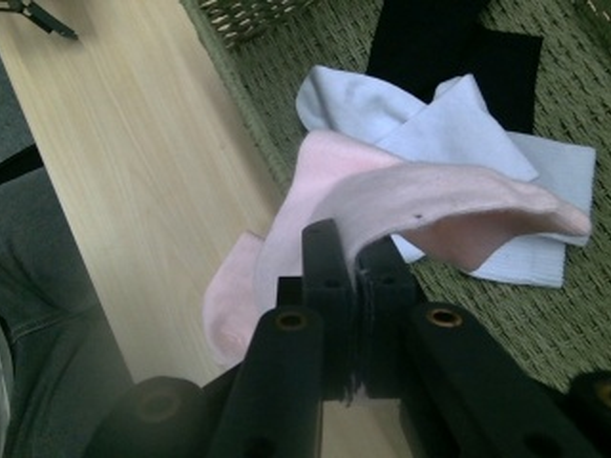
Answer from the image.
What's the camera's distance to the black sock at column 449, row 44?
Approximately 0.289 m.
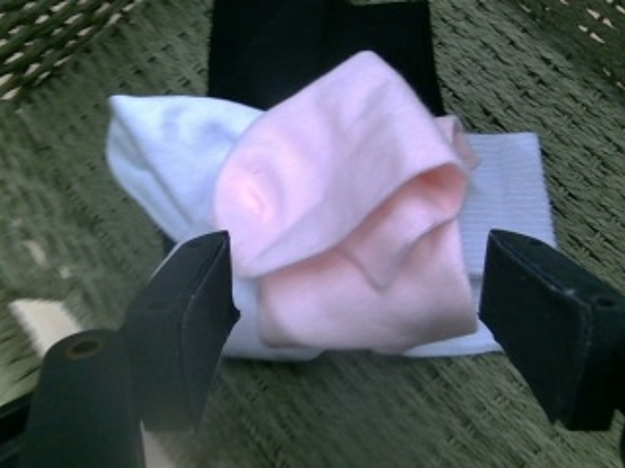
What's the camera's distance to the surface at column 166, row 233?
Approximately 0.203 m.
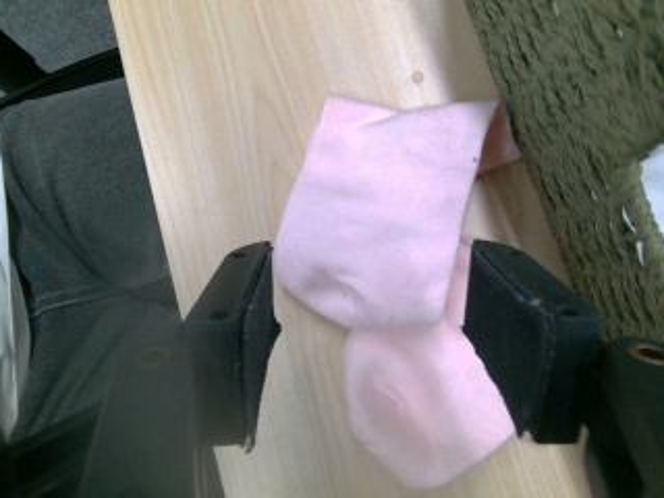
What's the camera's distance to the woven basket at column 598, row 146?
Approximately 0.138 m.
